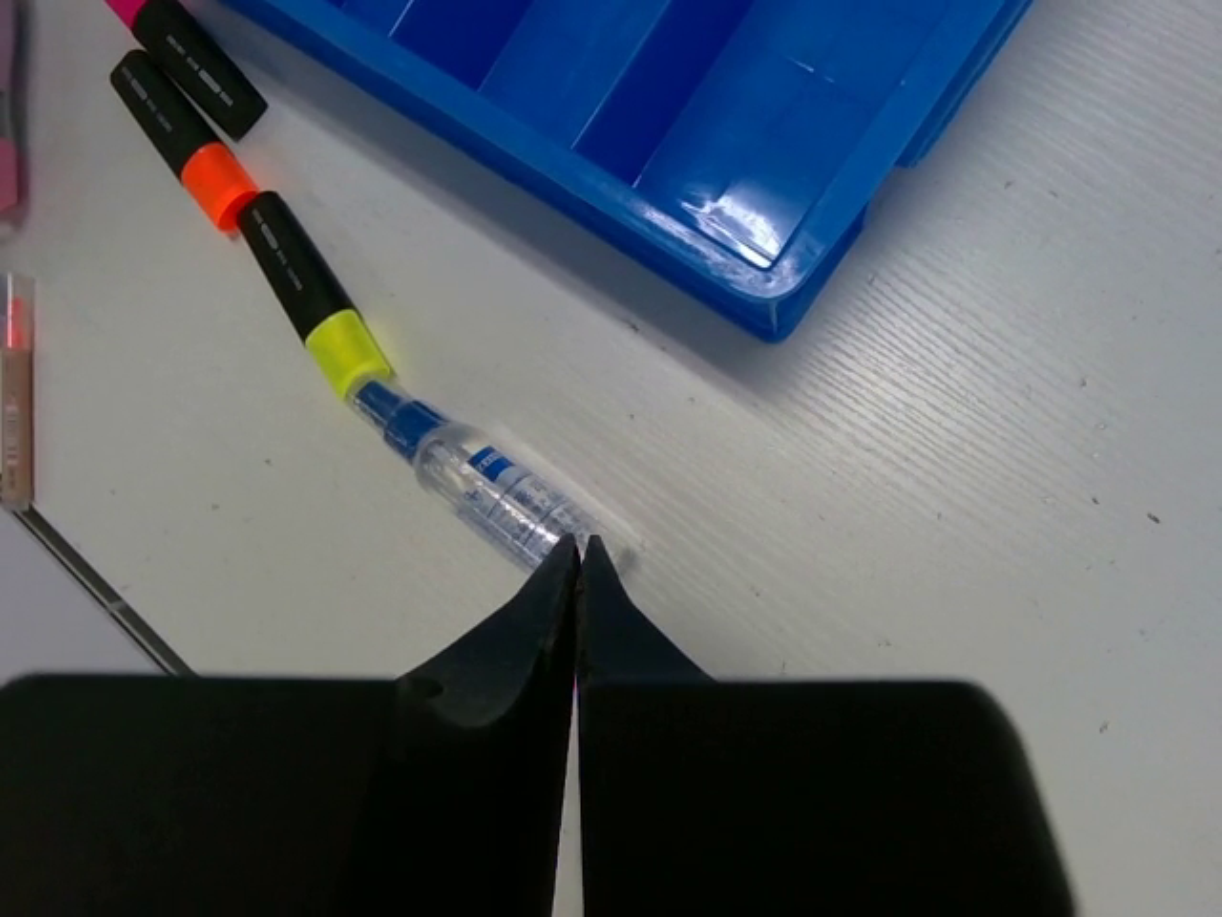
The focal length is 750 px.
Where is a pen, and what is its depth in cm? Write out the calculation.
Pixel: (163, 27)
Edge pixels: (169, 73), (210, 36)
Size in pixels = sqrt((210 - 169)^2 + (73 - 36)^2) = 55 px
Real size: about 2.6 cm
Depth = focal length * real size / size in pixels = 750 * 2.6 / 55 = 35.5 cm
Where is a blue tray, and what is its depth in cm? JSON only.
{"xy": [722, 138], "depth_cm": 28.8}
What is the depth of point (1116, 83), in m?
0.259
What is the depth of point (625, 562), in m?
0.295
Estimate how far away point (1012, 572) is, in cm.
26.2
